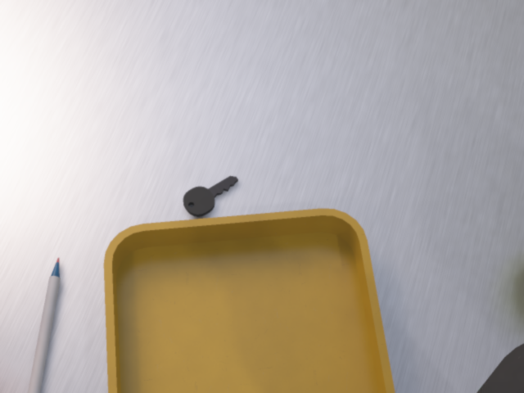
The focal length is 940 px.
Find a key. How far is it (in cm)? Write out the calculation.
Pixel: (205, 196)
Edges: (185, 208), (235, 183)
Span in the image = sqrt((235 - 185)^2 + (208 - 183)^2) = 56 px
Actual span ≈ 3.9 cm
Distance from the camera = focal length * actual span / span in the image = 940 * 3.9 / 56 = 65.5 cm
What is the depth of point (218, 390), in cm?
56.9
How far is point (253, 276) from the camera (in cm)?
60.5
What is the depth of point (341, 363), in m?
0.579
